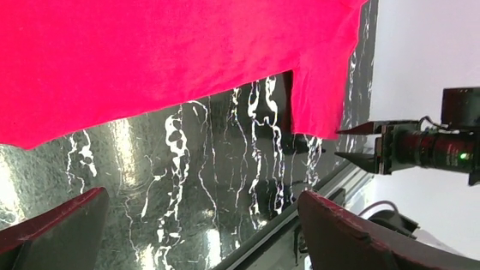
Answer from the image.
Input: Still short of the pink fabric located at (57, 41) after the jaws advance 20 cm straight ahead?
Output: no
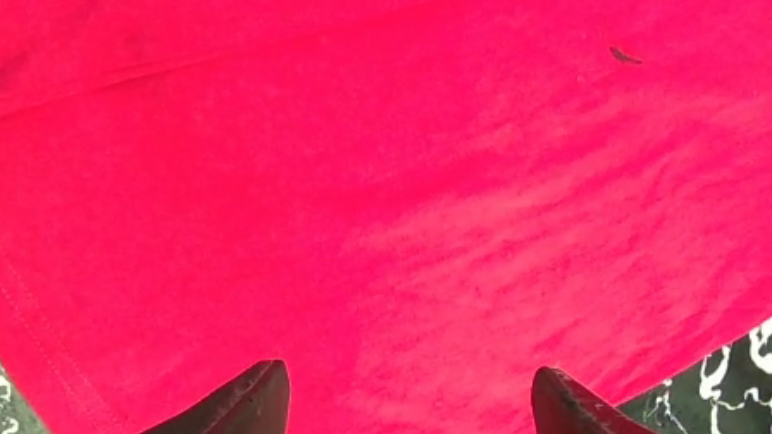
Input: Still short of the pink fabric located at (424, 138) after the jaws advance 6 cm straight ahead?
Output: yes
